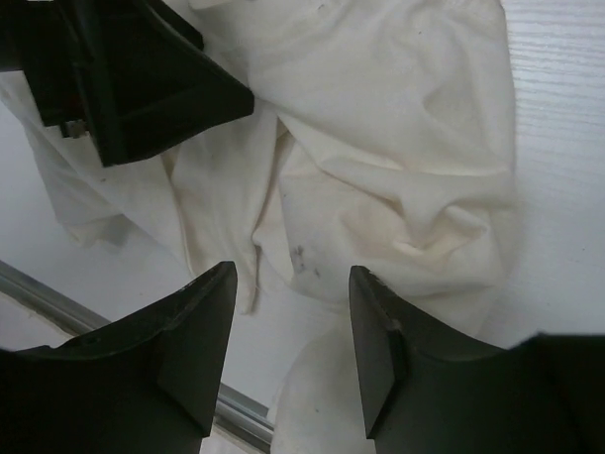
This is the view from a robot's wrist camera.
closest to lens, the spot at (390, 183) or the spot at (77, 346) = the spot at (77, 346)
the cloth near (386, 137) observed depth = 20.1 cm
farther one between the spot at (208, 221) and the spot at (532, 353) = the spot at (208, 221)
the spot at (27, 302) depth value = 38.6 cm
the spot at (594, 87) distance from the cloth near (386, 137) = 9.4 cm
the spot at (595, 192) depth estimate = 17.5 cm
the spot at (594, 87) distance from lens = 17.2 cm
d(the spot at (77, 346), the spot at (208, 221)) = 20.2 cm
